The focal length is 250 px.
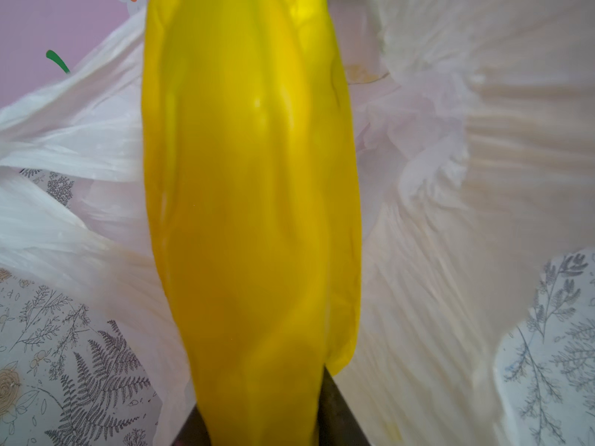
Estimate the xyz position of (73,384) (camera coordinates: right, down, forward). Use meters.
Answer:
(-0.232, 0.155, 0.228)

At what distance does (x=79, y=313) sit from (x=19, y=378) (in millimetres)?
83

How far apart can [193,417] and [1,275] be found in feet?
1.362

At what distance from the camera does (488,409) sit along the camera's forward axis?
211mm

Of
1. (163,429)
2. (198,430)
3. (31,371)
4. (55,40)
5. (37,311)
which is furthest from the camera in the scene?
(55,40)

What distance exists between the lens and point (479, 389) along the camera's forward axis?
0.216 metres

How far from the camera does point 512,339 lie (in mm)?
231

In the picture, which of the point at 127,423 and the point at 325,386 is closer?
the point at 325,386

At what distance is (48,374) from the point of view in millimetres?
233

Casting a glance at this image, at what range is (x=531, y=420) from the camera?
0.682 ft

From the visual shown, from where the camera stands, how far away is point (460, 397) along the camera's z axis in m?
0.214

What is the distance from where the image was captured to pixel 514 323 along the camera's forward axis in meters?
0.236

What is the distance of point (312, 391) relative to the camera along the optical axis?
0.072 meters

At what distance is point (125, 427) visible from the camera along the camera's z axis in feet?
0.696

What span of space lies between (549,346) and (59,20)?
0.701 m

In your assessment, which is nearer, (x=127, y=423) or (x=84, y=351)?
(x=127, y=423)

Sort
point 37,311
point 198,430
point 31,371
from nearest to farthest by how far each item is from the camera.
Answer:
point 198,430 < point 31,371 < point 37,311

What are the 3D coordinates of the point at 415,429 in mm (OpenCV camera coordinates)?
(95, 157, 206)

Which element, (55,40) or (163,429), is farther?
(55,40)

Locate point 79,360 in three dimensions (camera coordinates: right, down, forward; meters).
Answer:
(-0.232, 0.137, 0.237)

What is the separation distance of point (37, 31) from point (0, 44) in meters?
0.050

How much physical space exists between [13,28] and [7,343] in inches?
15.49

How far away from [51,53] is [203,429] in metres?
0.551
